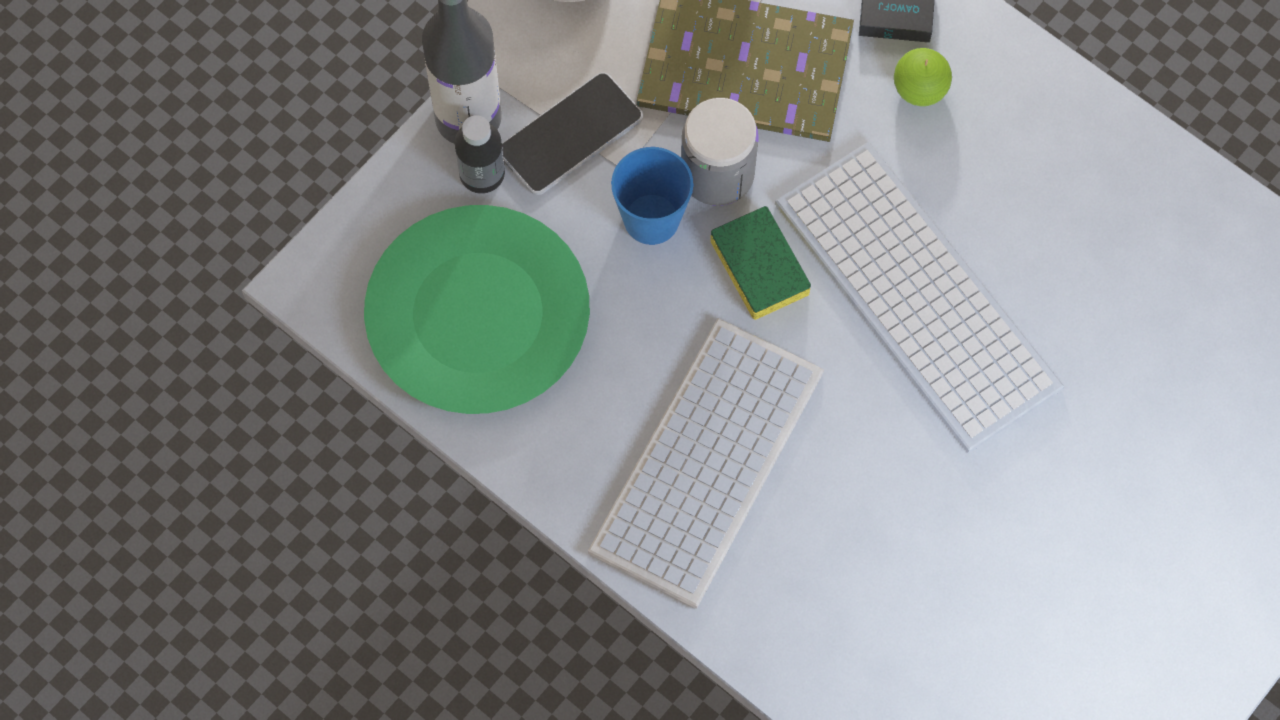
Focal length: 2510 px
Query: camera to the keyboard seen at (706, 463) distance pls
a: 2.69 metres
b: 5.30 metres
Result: a: 2.69 metres
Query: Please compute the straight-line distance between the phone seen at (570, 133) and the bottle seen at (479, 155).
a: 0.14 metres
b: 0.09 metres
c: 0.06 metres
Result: a: 0.14 metres
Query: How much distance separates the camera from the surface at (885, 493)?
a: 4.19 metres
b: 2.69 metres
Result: b: 2.69 metres
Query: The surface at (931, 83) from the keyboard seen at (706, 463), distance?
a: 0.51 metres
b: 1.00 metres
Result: a: 0.51 metres
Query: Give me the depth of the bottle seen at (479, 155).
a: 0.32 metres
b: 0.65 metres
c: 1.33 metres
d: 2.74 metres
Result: d: 2.74 metres
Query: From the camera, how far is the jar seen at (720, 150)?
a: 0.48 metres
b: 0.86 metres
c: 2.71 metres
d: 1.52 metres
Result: c: 2.71 metres
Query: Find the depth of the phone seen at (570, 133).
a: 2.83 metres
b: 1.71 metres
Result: a: 2.83 metres
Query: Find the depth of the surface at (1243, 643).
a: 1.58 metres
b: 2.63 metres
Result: b: 2.63 metres
